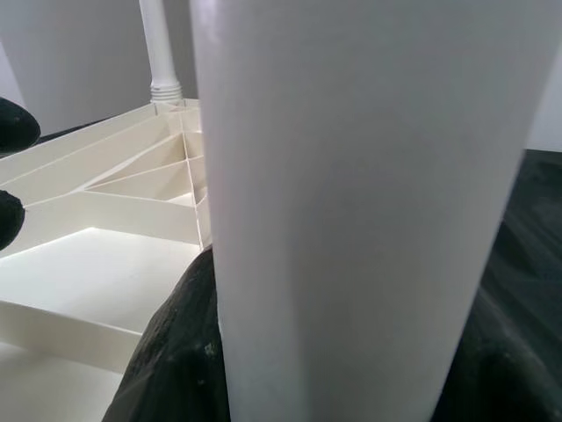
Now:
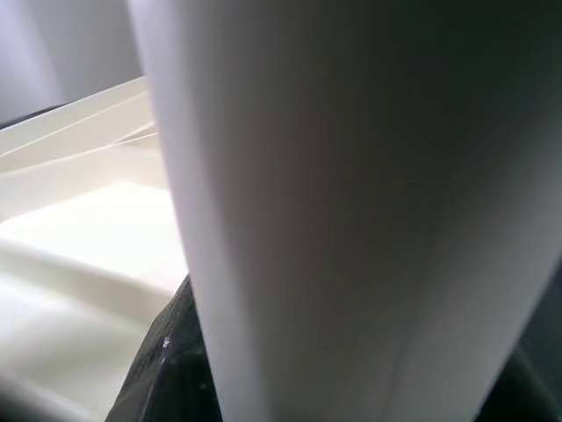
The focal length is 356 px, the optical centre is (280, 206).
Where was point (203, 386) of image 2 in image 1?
on the gripper
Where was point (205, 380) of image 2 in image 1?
on the gripper
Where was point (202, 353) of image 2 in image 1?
on the gripper
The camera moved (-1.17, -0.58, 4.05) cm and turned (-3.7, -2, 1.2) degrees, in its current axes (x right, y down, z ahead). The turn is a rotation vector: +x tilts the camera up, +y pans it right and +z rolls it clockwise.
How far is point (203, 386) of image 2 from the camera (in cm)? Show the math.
Match in image 1: it moves with the camera, so can't triangulate
Estimated depth ≈ 6.2 cm
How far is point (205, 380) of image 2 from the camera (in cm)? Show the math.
Match in image 1: it moves with the camera, so can't triangulate
Estimated depth ≈ 6.3 cm
